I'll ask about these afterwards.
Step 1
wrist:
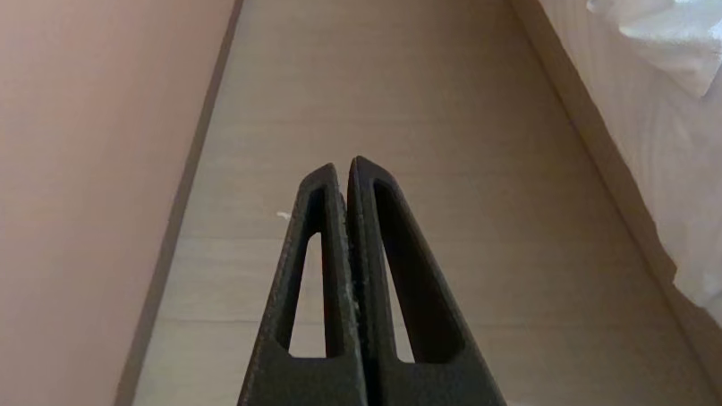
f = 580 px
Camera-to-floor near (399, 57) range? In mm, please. 1605 mm
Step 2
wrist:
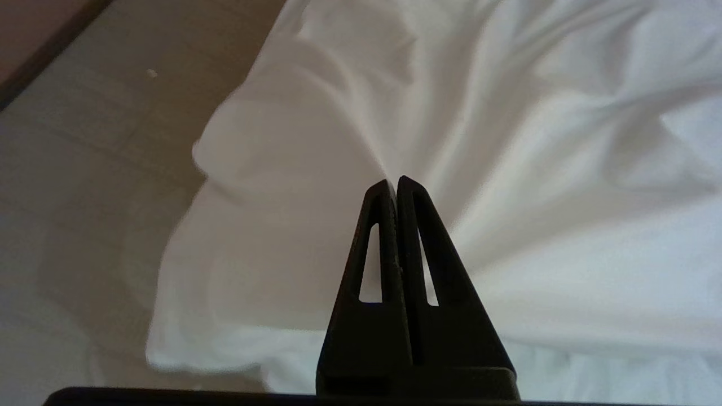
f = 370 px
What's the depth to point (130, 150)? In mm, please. 908 mm
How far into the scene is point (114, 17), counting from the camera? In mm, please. 1012 mm
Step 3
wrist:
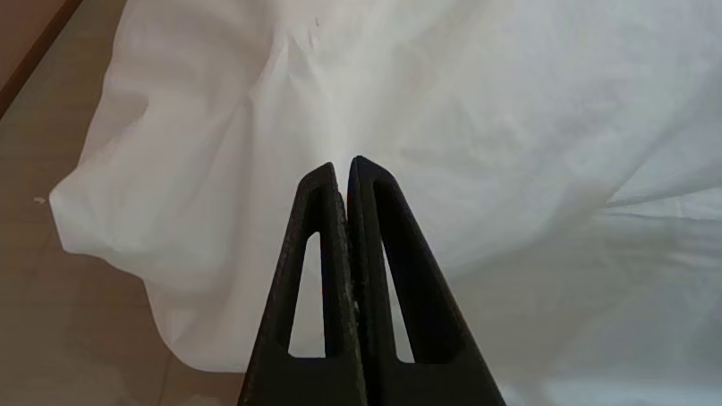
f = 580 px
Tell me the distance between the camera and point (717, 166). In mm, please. 392 mm
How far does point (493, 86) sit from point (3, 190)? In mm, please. 1172 mm
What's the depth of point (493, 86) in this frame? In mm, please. 297 mm
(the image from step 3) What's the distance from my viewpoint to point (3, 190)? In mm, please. 1141 mm
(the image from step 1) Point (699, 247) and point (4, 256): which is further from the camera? point (699, 247)
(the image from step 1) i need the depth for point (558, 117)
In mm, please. 1419 mm
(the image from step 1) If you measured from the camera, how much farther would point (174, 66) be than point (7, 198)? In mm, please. 580 mm
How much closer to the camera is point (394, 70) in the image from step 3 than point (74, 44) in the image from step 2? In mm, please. 661 mm
